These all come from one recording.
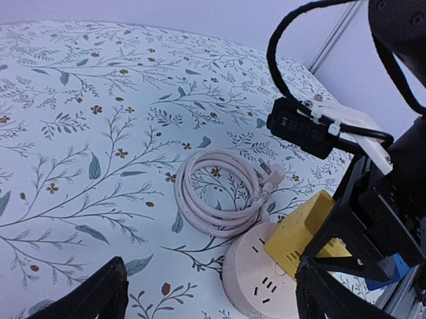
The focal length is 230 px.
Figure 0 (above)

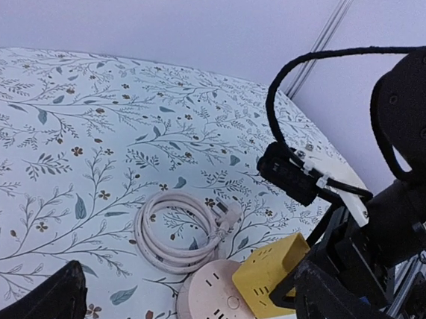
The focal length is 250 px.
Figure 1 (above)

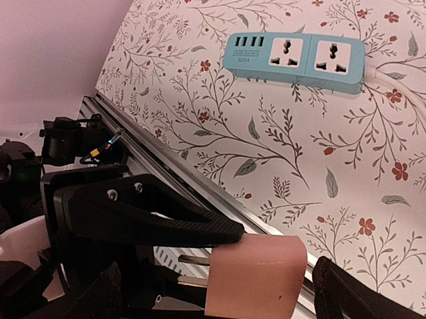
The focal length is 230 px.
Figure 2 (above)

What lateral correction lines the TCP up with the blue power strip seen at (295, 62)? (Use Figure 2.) Roughly 8.2 centimetres right.
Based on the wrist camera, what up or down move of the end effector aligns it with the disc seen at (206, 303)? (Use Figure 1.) Should be 13.4 centimetres down.
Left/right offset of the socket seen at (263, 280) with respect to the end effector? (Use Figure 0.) Around 4.6 centimetres right.
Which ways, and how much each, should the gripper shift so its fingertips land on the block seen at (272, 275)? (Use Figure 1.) Should be 6.8 centimetres right, 8.8 centimetres down and 6.3 centimetres forward.
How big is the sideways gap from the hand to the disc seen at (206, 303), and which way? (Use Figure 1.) About 1.5 centimetres right.
